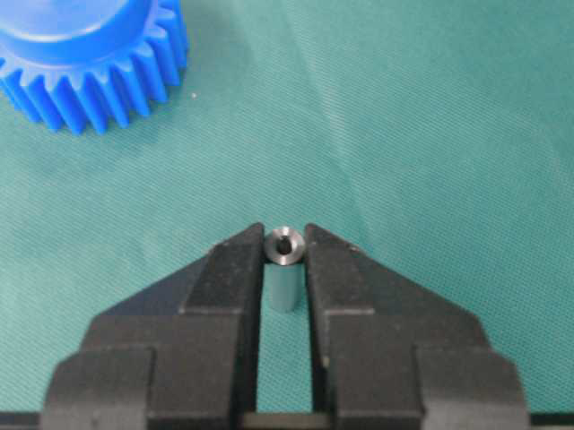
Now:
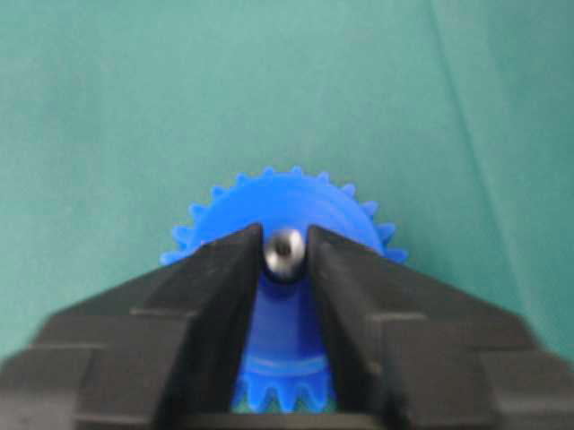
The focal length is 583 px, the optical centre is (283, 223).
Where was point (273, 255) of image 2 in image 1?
moved
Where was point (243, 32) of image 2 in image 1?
out of view
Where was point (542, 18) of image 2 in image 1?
out of view
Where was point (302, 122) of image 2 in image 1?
out of view
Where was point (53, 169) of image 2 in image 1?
out of view
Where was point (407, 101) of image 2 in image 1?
out of view
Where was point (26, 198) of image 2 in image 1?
out of view
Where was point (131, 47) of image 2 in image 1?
out of view
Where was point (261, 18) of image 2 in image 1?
out of view
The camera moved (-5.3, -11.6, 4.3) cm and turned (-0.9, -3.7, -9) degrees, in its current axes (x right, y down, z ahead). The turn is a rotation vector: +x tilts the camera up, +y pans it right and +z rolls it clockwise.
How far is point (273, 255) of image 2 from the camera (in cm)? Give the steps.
Match in image 1: it moved, so can't triangulate
Estimated depth ≈ 16.4 cm
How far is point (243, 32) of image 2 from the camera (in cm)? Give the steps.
Match in image 1: out of view, so can't triangulate
Estimated depth ≈ 25.6 cm
